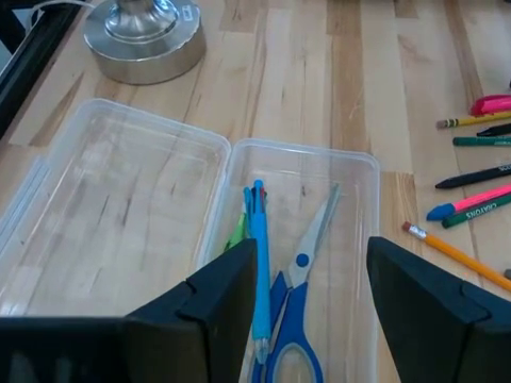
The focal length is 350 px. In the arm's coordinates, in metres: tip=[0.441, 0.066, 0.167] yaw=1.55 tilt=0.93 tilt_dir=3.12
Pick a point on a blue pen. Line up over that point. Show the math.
Blue pen: at (253, 195)
Spot straight below the gripper: (296, 345)
Gap right in the image ≈ -0.036 m
Gap up in the image ≈ 0.120 m
Image right, in the arm's axes = (cos(yaw), sin(yaw)) = (cos(1.55), sin(1.55)) = (0.021, 1.000)
Image up, in the arm's axes = (-sin(yaw), cos(yaw)) = (-1.000, 0.021)
Move = gap right × image right + gap up × image up = -0.036 × (0.021, 1.000) + 0.120 × (-1.000, 0.021) = (-0.121, -0.033) m
New position = tip + move = (0.441, 0.066) + (-0.121, -0.033) = (0.320, 0.033) m
Distance to move = √((-0.121)² + (-0.033)²) = 0.125 m
Lined up before moving (within 0.02 m)? 0.125 ≥ 0.02, so no
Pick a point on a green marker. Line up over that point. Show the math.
Green marker: at (480, 209)
Spot straight below the gripper: (296, 345)
Gap right in the image ≈ 0.163 m
Gap up in the image ≈ 0.111 m
Image right, in the arm's axes = (cos(yaw), sin(yaw)) = (cos(1.55), sin(1.55)) = (0.021, 1.000)
Image up, in the arm's axes = (-sin(yaw), cos(yaw)) = (-1.000, 0.021)
Move = gap right × image right + gap up × image up = 0.163 × (0.021, 1.000) + 0.111 × (-1.000, 0.021) = (-0.108, 0.165) m
New position = tip + move = (0.441, 0.066) + (-0.108, 0.165) = (0.333, 0.231) m
Distance to move = √((-0.108)² + 0.165²) = 0.197 m
Lined up before moving (within 0.02 m)? 0.197 ≥ 0.02, so no
